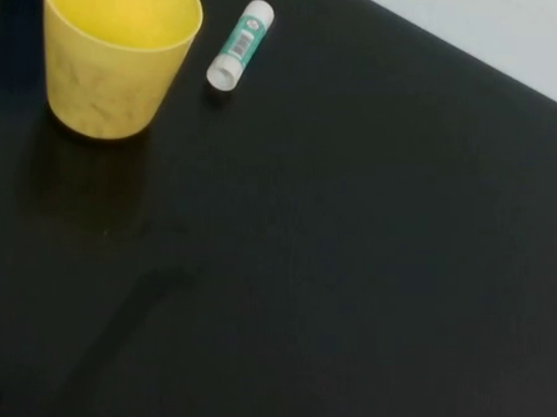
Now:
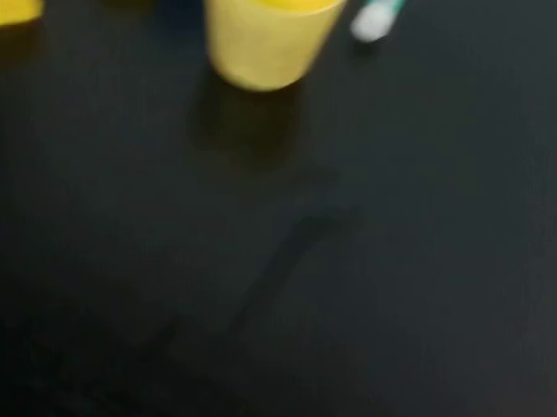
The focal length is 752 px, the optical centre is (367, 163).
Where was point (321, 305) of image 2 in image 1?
[173, 364]
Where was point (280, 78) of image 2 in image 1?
[123, 124]
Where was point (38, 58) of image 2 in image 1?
out of view
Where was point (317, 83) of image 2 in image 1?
[166, 132]
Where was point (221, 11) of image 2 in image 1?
[54, 50]
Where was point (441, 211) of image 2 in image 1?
[303, 259]
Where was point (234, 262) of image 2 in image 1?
[69, 323]
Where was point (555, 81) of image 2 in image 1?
[410, 131]
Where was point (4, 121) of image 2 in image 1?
out of view
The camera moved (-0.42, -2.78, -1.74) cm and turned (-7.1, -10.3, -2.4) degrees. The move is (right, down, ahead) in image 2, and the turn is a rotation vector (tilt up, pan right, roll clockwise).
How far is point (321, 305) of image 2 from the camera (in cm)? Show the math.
Match in image 1: (173, 364)
Lens distortion: small
With the camera's turn undone = (173, 364) rotated by (7.1, 10.3, 2.4) degrees = (309, 257)
Shift in y = 257 - 305 = -48 px
Pixels from centre = 257 - 163 = 94 px
Depth = (focal length × move down - pixels from centre × move ahead) / shift = (752 × (-2.78) - 94 × (-1.74)) / (-48) = (-2090.56 - (-163.56)) / (-48) = -1927 / (-48) = 40.1 cm
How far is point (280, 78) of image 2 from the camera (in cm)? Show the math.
Match in image 1: (123, 124)
Lens distortion: small
With the camera's turn undone = (123, 124) rotated by (7.1, 10.3, 2.4) degrees = (267, 26)
Shift in y = 26 - 78 = -52 px
Pixels from centre = 26 - 163 = -137 px
Depth = (focal length × move down - pixels from centre × move ahead) / shift = (752 × (-2.78) - (-137) × (-1.74)) / (-52) = (-2090.56 - 238.38) / (-52) = -2328.94 / (-52) = 44.8 cm
